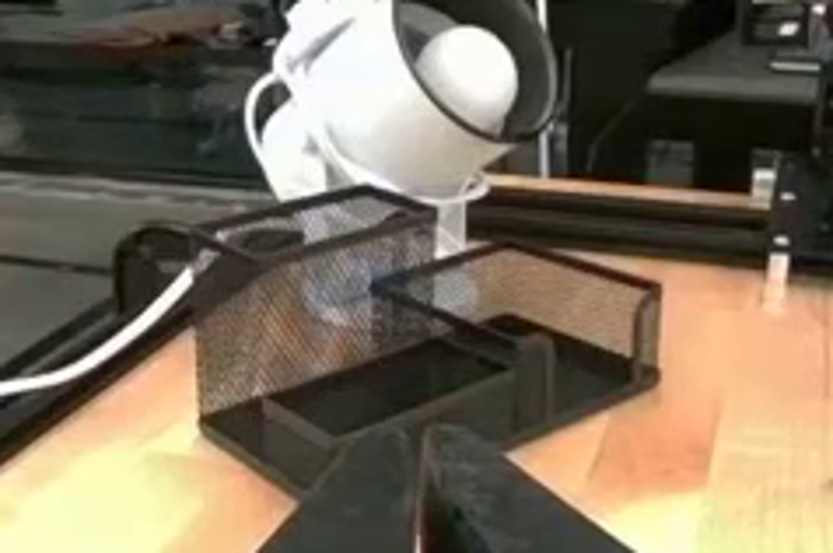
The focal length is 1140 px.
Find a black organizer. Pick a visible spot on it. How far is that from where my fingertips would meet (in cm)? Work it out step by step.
Where the fingertips would meet: pixel (416, 479), depth ≈ 11.0 cm
Black organizer: pixel (365, 337), depth ≈ 55.2 cm
Forward = object depth − fingertip depth = 55.2 − 11.0 = 44.2 cm
Right of the fingertips ≈ 1.6 cm
Down from the fingertips ≈ 0.8 cm
Total distance = √(forward² + right² + down²) = √(44.2² + 1.6² + 0.8²) = 44.2 cm
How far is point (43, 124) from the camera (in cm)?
394.6
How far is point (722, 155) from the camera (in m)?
1.003
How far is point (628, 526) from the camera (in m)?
0.443
